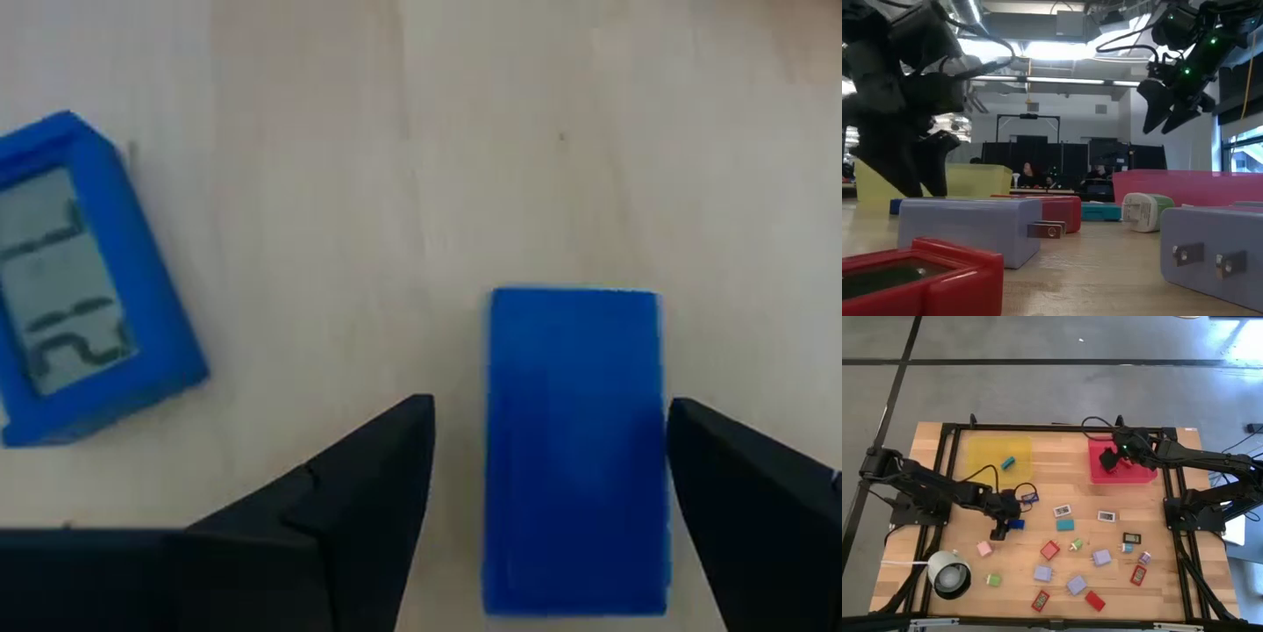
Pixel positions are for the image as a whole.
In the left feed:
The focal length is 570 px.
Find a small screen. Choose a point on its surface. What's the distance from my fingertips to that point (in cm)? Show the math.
Where the fingertips would meet: pixel (549, 420), depth ≈ 11.0 cm
Small screen: pixel (65, 273), depth ≈ 11.5 cm
Forward = object depth − fingertip depth = 11.5 − 11.0 = 0.5 cm
Right of the fingertips ≈ -9.8 cm
Down from the fingertips ≈ -2.9 cm
Straight-line distance = √(forward² + right² + down²) = √(0.5² + (-9.8)² + (-2.9)²) = 10.2 cm
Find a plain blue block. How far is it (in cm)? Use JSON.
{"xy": [573, 447], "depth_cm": 10.5}
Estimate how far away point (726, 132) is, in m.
0.136
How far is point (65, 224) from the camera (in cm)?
11.6
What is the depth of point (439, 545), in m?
0.117
